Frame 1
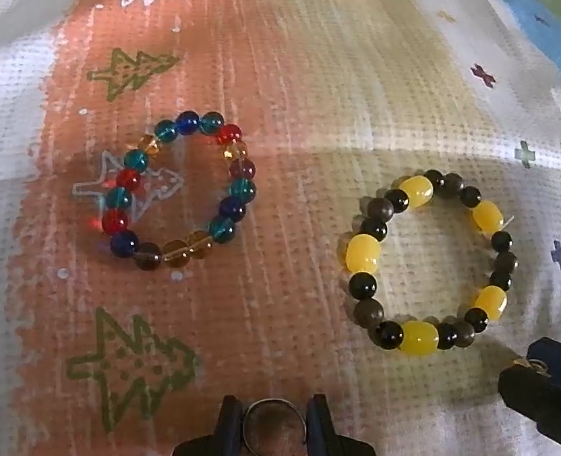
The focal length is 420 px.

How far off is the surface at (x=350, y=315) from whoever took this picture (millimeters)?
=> 137 millimeters
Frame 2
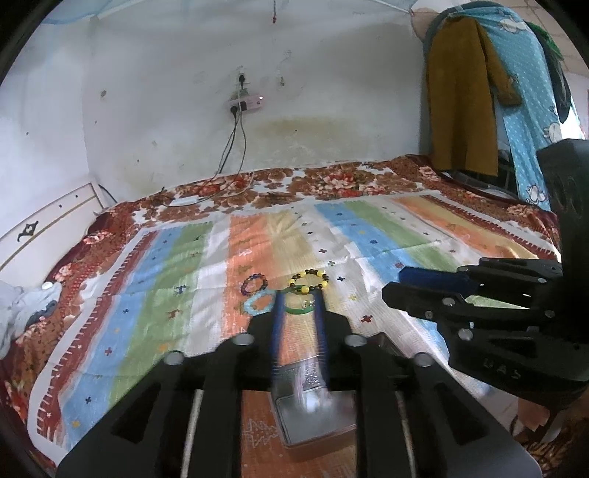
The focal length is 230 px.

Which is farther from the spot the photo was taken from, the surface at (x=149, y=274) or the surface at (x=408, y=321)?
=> The surface at (x=149, y=274)
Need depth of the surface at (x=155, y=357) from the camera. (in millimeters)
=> 268 millimeters
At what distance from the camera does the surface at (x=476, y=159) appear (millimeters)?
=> 799 millimeters
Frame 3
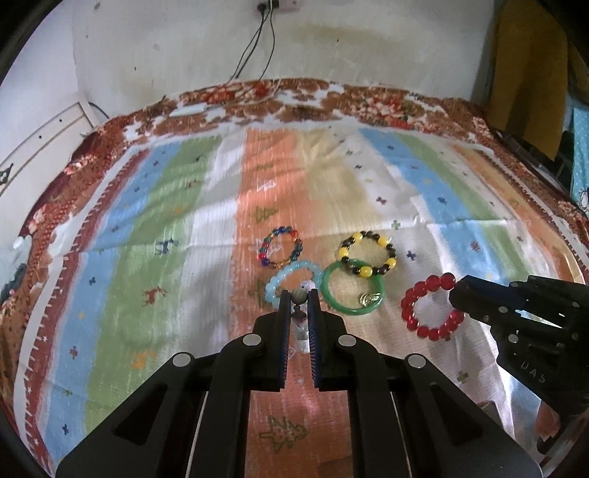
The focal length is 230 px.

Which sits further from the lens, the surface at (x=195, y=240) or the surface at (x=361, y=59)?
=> The surface at (x=361, y=59)
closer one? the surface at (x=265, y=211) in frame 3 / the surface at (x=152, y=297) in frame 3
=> The surface at (x=152, y=297) in frame 3
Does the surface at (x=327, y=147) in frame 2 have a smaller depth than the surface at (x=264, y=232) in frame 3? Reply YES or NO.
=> NO
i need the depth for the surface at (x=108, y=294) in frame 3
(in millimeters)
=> 218 millimeters
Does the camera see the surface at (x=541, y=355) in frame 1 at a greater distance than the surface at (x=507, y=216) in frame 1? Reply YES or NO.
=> NO
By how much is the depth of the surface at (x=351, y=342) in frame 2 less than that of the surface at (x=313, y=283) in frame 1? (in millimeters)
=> 66 millimeters
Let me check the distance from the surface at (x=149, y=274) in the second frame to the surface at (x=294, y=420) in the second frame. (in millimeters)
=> 491 millimeters
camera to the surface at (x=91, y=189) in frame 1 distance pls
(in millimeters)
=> 143 millimeters
